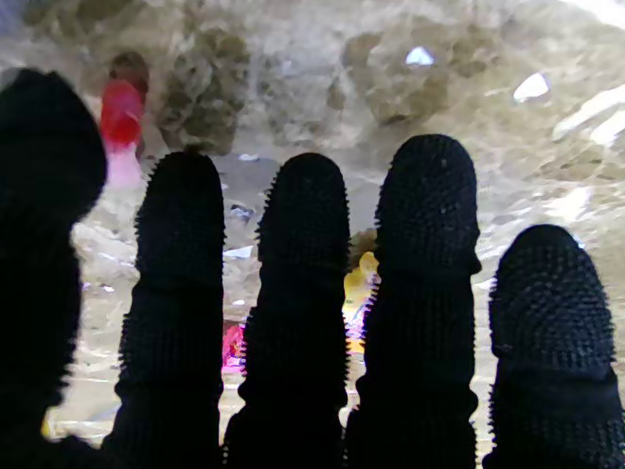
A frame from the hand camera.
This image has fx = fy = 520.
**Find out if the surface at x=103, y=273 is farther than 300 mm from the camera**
no

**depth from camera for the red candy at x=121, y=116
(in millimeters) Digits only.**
106

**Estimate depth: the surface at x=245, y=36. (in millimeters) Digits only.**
96

